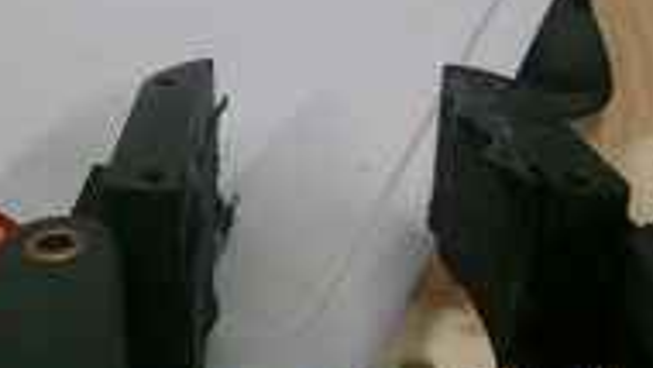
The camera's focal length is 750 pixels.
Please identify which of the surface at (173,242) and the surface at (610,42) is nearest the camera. surface at (173,242)
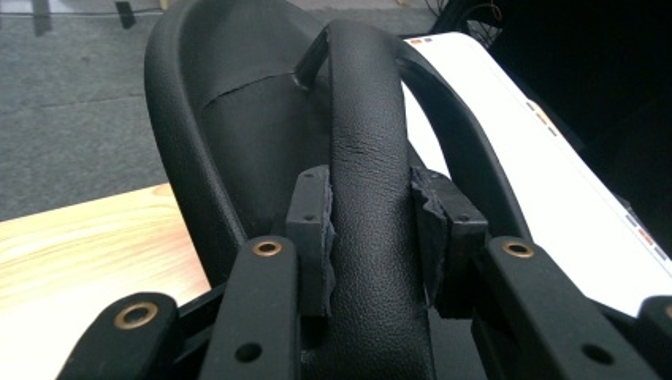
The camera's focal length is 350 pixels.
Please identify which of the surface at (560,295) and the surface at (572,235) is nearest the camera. surface at (560,295)
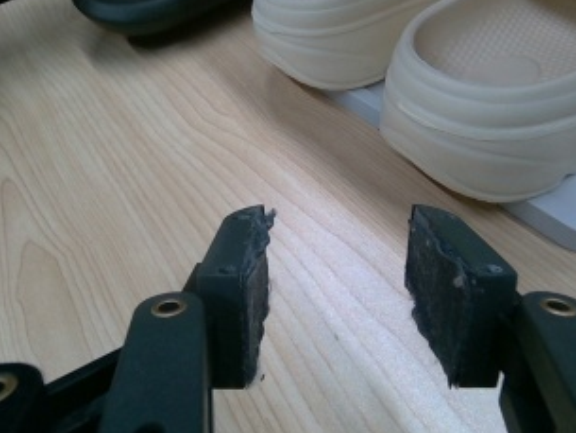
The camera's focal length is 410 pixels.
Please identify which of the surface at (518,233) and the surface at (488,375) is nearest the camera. surface at (488,375)
